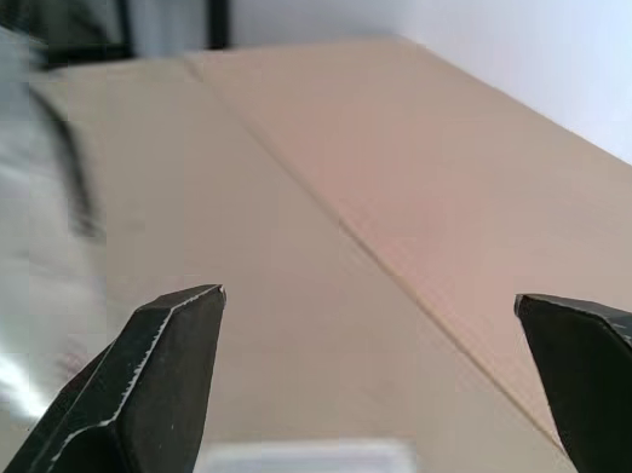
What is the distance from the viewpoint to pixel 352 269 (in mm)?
389

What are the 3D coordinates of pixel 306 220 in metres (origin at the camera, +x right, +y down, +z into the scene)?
(-0.008, -0.014, 0.432)

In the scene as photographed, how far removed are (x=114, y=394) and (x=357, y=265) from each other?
33.8 centimetres

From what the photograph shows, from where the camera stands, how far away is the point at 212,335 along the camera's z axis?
0.098m

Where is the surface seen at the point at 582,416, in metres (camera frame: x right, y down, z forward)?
(0.045, 0.031, 0.078)

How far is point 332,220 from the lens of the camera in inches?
17.19

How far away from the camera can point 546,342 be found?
0.293ft

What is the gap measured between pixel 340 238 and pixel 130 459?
0.361 metres

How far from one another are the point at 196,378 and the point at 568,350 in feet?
0.219

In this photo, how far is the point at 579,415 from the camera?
0.079m

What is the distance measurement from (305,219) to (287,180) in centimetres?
6.4

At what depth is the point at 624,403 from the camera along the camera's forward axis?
2.69 inches

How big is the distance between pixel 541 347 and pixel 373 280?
0.290 metres

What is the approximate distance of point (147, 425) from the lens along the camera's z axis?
6.4cm

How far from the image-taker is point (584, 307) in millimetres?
80

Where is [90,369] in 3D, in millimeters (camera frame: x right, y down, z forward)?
(-33, 19, 69)

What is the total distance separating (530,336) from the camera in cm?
9.5

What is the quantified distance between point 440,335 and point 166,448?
29.9cm
